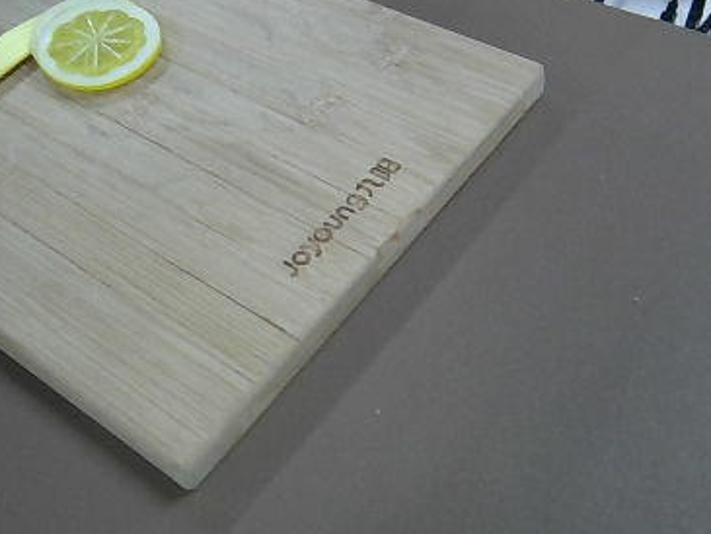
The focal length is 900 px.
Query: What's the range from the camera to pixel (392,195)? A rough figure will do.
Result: 364 millimetres
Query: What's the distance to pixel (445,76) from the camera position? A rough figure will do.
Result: 406 millimetres
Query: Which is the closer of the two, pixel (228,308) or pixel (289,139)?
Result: Pixel (228,308)
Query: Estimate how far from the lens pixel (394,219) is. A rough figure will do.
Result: 356 millimetres
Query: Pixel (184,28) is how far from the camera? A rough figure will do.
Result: 445 millimetres
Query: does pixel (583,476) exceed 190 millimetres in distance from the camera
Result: Yes
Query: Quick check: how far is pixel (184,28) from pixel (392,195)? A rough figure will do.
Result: 156 millimetres
